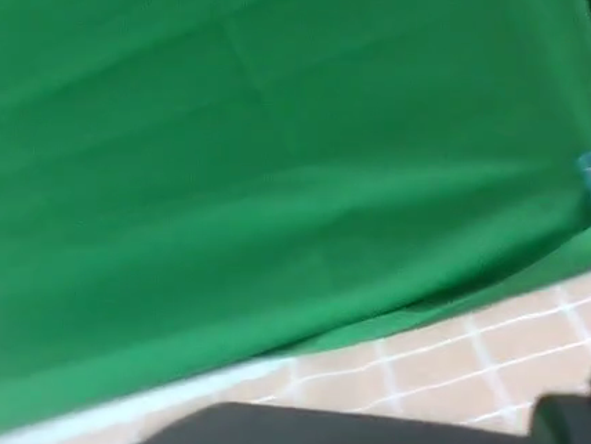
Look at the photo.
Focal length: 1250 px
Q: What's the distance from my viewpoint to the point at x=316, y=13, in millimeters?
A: 630 millimeters
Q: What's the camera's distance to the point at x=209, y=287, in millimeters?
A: 692 millimeters
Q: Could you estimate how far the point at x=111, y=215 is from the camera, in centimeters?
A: 66.7 centimeters
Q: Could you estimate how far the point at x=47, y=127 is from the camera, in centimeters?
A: 64.1 centimeters
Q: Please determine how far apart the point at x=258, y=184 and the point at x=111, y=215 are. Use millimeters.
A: 81 millimeters
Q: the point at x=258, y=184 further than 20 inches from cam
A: yes
